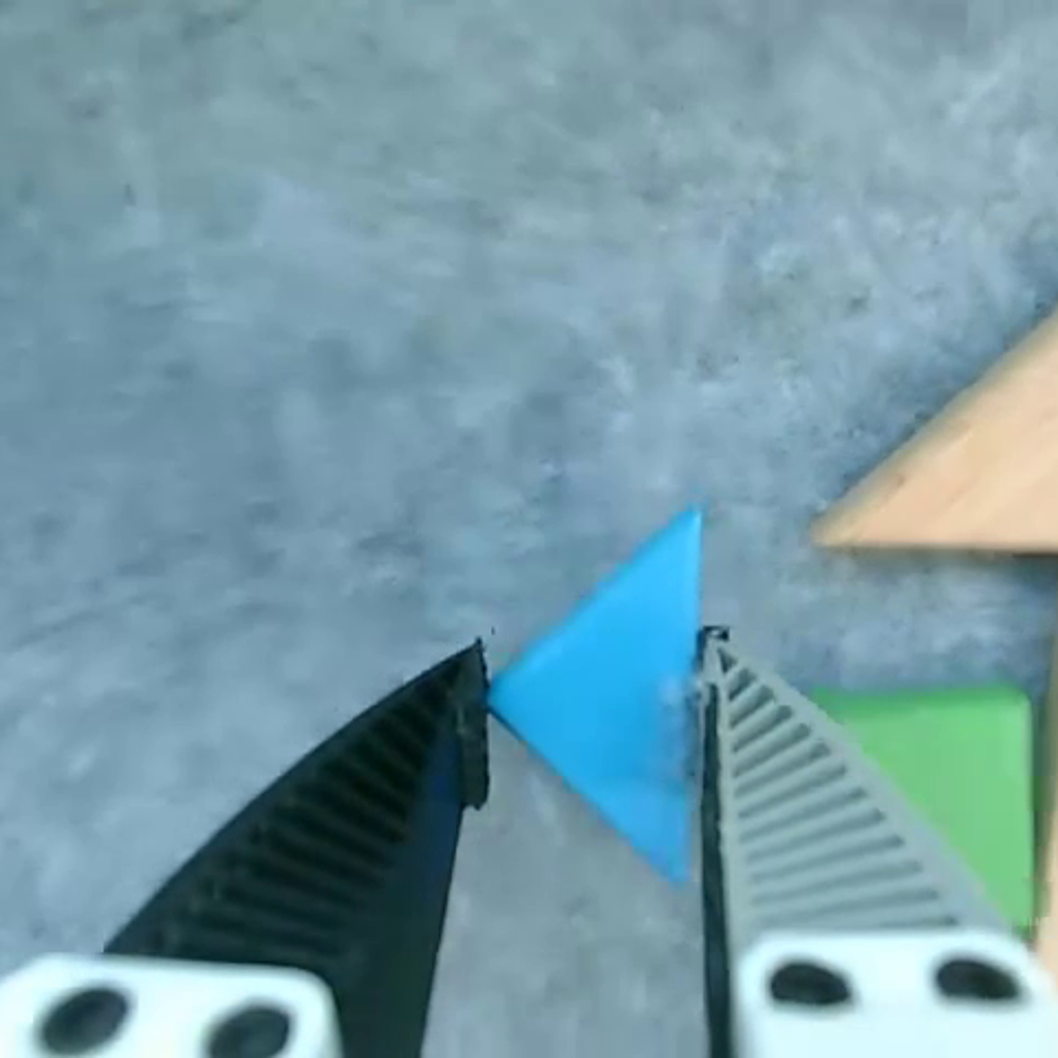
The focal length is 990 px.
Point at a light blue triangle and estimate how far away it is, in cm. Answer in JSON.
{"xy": [616, 706], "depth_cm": 12.7}
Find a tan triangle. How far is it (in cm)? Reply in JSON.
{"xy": [1017, 450], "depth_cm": 11.8}
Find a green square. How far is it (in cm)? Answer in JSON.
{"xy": [940, 774], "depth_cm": 13.0}
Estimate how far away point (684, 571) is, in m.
0.125
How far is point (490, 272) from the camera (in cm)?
12.6
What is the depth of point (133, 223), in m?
0.128
